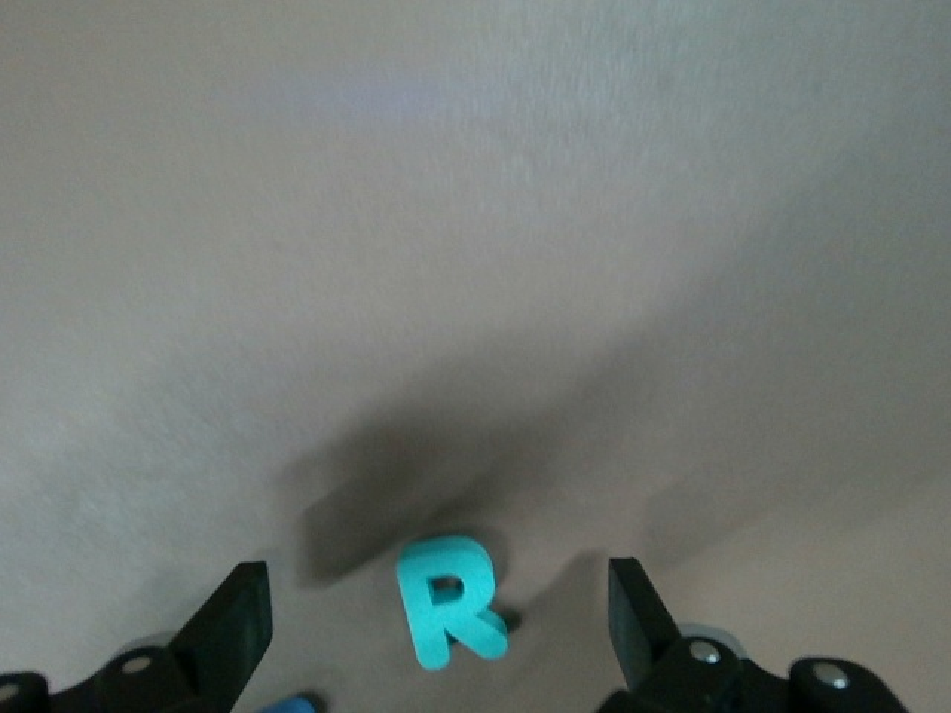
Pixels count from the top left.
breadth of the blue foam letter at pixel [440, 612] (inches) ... 1.0
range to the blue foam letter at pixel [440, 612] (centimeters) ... 16.0
